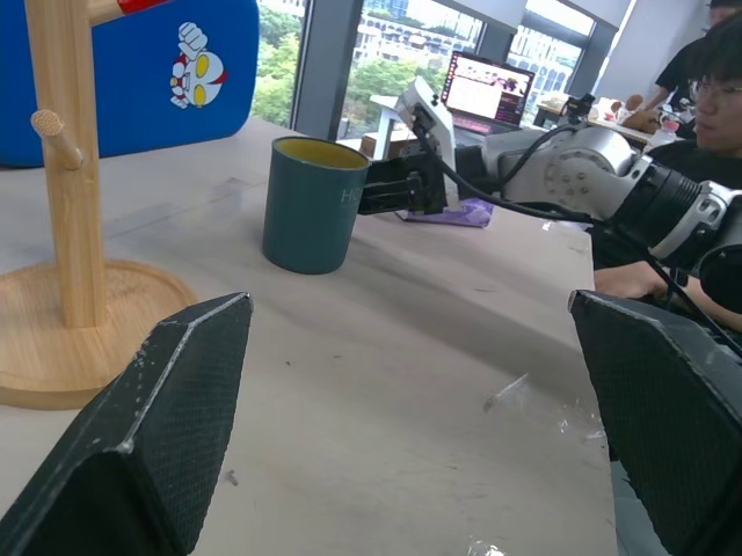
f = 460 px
Input: The mug width?
Output: About 7 centimeters.
Input: dist the person to the mug?
Output: About 87 centimeters.
Input: What does the mug measure lengthwise?
Output: About 11 centimeters.
Input: what is distance of the mug to the camera
Output: About 35 centimeters.
